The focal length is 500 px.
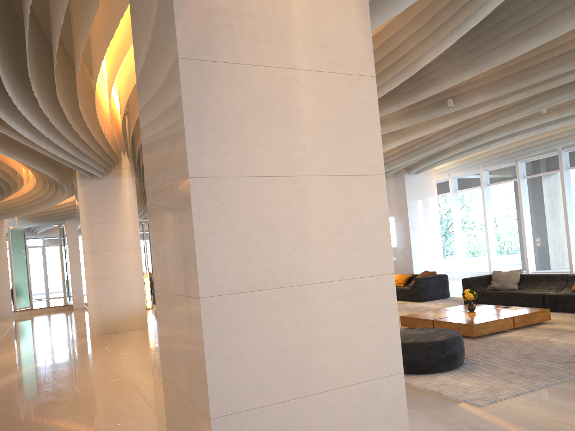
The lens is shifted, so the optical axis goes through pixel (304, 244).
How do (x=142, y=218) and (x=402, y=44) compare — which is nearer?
(x=402, y=44)

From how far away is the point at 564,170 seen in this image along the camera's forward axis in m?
13.3

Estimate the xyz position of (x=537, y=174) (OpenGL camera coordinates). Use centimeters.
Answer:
(660, 197, -1415)

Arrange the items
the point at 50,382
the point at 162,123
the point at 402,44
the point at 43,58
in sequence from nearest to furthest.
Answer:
the point at 162,123 < the point at 402,44 < the point at 50,382 < the point at 43,58

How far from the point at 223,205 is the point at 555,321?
6.70 m

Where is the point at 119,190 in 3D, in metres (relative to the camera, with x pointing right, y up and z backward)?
(-4.28, 1.24, -11.53)

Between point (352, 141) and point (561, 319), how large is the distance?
6.32 m

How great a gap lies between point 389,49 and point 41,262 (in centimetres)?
2507

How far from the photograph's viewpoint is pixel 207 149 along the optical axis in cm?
263

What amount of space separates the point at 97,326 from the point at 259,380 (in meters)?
9.61

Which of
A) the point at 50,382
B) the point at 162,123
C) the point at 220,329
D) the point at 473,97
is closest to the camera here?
the point at 220,329

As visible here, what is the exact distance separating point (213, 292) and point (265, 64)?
1305mm

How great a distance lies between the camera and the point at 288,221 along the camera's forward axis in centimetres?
282

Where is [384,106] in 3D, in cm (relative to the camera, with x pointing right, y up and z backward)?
(127, 219, -791)

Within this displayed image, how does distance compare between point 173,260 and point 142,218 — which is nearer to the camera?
point 173,260

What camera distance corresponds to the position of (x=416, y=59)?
6.05 m

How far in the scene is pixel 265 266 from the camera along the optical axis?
274cm

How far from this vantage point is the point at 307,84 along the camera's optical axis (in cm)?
292

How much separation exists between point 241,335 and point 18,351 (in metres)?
9.02

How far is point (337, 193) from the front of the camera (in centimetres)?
298

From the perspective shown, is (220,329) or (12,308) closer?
(220,329)

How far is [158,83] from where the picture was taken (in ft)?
10.00

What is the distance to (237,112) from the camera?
2.72 meters
